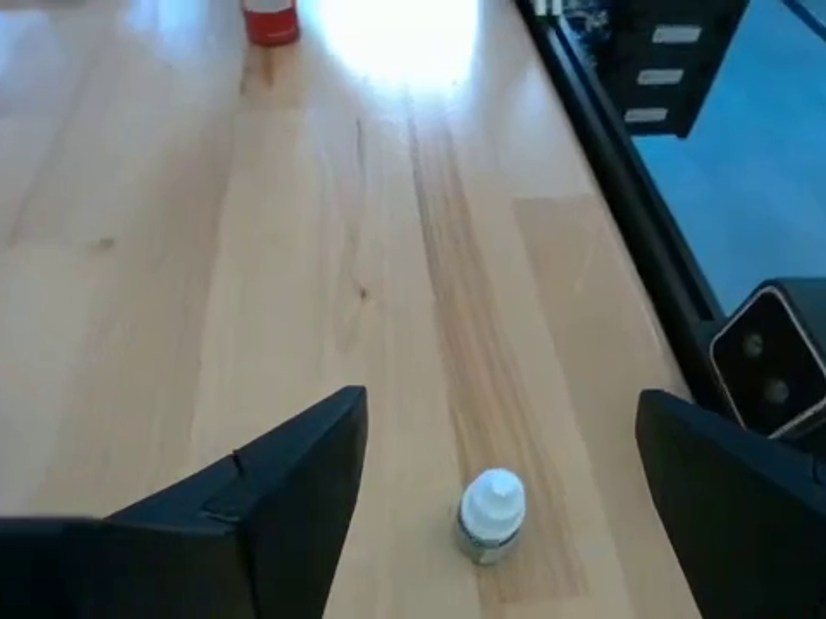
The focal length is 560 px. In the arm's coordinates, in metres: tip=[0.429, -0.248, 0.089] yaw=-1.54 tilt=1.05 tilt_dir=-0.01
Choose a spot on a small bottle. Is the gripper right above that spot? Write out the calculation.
Small bottle: pixel (491, 504)
Where the gripper would land: (472, 514)
Offset right in the picture: about 0.004 m
Offset up in the picture: about 0.001 m
Picture right, in the arm's axes = (cos(yaw), sin(yaw)) = (cos(-1.54), sin(-1.54)) = (0.031, -1.000)
Picture up, in the arm's axes = (-sin(yaw), cos(yaw)) = (1.000, 0.031)
Move = offset right * picture right + offset up * picture up = 0.004 * (0.031, -1.000) + 0.001 * (1.000, 0.031) = (0.001, -0.004) m
New position = tip + move = (0.429, -0.248) + (0.001, -0.004) = (0.430, -0.252) m
Distance to move = sqrt(0.001^2 + (-0.004)^2) = 0.004 m
Lined up (within 0.02 m)? 0.004 < 0.02, so yes
